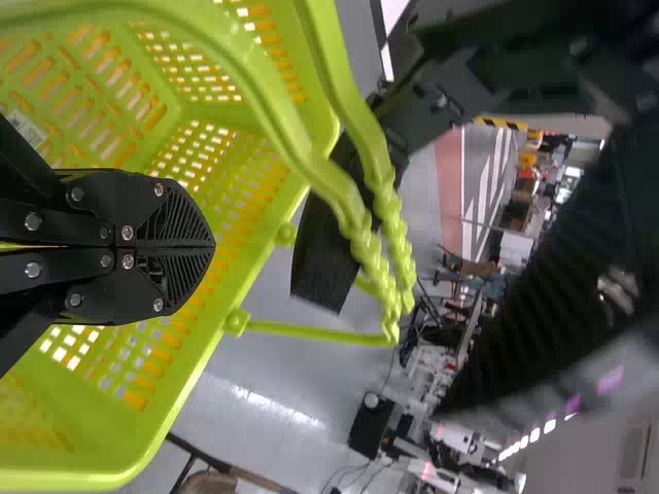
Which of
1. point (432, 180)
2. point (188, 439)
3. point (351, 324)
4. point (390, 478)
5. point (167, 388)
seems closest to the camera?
point (167, 388)

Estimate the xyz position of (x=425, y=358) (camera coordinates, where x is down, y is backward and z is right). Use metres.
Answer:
(1.861, -6.591, 1.490)

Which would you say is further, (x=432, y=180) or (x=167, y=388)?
(x=432, y=180)

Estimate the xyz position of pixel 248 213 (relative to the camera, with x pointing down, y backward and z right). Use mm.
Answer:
(-28, -365, -77)

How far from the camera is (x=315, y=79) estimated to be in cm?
35.5

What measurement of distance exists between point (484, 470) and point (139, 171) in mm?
4254

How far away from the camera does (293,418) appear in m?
2.76

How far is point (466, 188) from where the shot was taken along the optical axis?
595.5cm

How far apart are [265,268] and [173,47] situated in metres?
1.67

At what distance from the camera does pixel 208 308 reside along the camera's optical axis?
0.33 m

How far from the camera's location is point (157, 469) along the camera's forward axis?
1.68 metres

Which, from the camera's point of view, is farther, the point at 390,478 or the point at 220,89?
the point at 390,478

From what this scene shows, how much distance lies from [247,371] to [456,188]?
13.775 ft

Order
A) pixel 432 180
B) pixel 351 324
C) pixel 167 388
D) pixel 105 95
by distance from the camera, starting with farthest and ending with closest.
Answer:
pixel 432 180, pixel 351 324, pixel 105 95, pixel 167 388

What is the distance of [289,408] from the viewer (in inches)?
104.83

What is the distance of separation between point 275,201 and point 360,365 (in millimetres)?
3646

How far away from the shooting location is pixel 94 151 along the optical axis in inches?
14.83

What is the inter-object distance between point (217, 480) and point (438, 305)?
4.90 metres

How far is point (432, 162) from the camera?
4.25 m

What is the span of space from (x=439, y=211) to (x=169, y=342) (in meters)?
4.94

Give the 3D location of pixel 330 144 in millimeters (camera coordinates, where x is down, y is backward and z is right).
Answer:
(-96, -391, -4)

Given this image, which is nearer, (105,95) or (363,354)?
(105,95)

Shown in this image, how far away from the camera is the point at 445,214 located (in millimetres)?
5331
